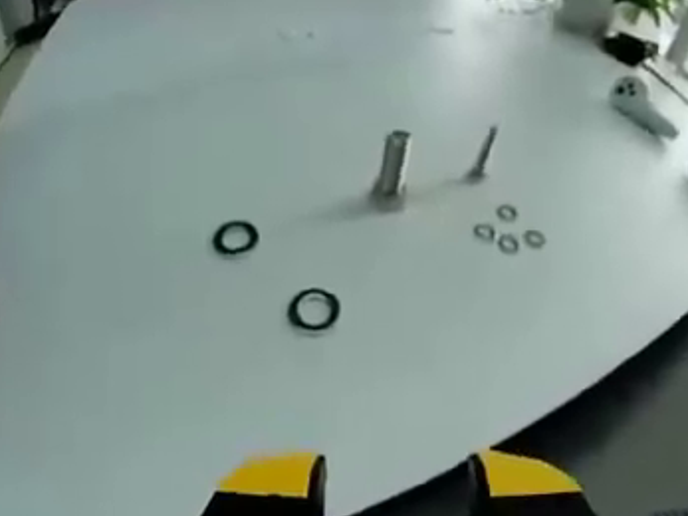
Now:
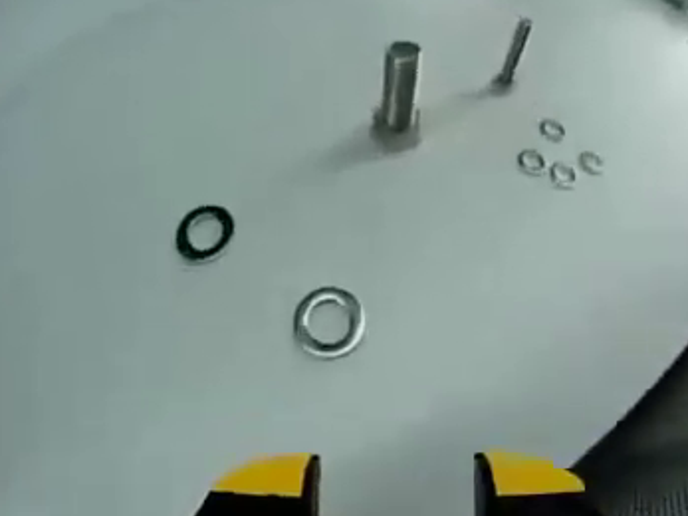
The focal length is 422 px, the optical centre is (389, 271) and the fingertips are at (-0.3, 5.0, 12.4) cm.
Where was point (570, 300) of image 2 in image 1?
[500, 331]
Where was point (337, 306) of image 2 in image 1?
[323, 303]
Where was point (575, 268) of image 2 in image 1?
[508, 309]
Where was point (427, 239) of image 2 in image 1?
[397, 272]
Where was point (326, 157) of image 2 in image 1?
[333, 206]
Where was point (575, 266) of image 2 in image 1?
[508, 308]
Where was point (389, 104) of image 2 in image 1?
[385, 176]
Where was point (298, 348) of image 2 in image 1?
[290, 324]
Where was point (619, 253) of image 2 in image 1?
[547, 304]
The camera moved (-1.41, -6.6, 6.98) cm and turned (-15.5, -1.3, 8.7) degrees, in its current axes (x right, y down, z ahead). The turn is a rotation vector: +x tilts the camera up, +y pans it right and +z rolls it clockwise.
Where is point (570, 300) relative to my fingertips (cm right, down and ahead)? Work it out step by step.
Same point in image 1: (500, 331)
Lens distortion: small
Corrected for the turn = (500, 331) rotated by (15.5, 1.3, -8.7) degrees = (510, 198)
Shift in y = 198 - 300 = -102 px
Pixels from centre = 198 - 271 = -73 px
Depth = (focal length × move down - pixels from centre × move ahead) / shift = (422 × (-6.6) - (-73) × 6.98) / (-102) = (-2785.2 - (-509.54)) / (-102) = -2275.66 / (-102) = 22.3 cm
Right of the camera ≈ 10.2 cm
Down from the camera ≈ 1.7 cm
From the fingertips = (right, down, depth) - fingertips = (10.2, 1.7, 22.3) - (-0.3, 5.0, 12.4) = (10.5, -3.3, 9.9) cm
Between the fingers? no
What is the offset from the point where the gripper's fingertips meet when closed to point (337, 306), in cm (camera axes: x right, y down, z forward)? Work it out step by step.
Same point in image 1: (323, 303)
Lens distortion: small
Corrected for the turn = (323, 303) rotated by (15.5, 1.3, -8.7) degrees = (329, 197)
Shift in y = 197 - 306 = -109 px
Pixels from centre = 197 - 271 = -74 px
Depth = (focal length × move down - pixels from centre × move ahead) / shift = (422 × (-6.6) - (-74) × 6.98) / (-109) = (-2785.2 - (-516.52)) / (-109) = -2268.68 / (-109) = 20.8 cm
Right of the camera = (x - centre x) × depth / focal length = (337 - 389) × 20.8 / 422 = -2.6 cm
Down from the camera = (y - centre y) × depth / focal length = (306 - 271) × 20.8 / 422 = 1.7 cm
From the fingertips = (right, down, depth) - fingertips = (-2.6, 1.7, 20.8) - (-0.3, 5.0, 12.4) = (-2.3, -3.3, 8.4) cm
Between the fingers? no
